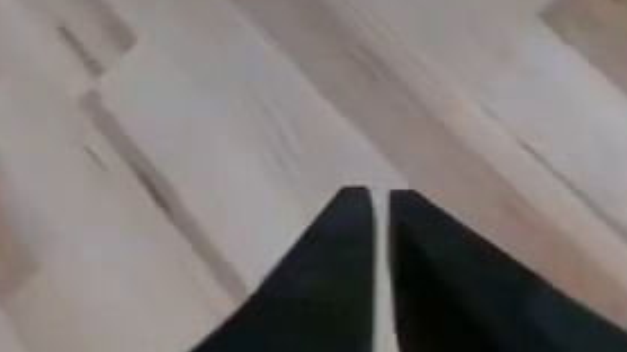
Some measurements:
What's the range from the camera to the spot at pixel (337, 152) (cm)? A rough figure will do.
Roughly 32 cm
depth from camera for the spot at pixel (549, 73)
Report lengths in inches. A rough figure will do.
Roughly 12 in
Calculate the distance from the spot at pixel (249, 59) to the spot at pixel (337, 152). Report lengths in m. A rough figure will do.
Roughly 0.06 m
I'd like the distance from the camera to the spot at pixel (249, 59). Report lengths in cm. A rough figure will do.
Roughly 33 cm
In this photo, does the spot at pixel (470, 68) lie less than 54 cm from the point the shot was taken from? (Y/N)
Y
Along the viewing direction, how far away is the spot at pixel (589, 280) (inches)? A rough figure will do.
Roughly 11 in
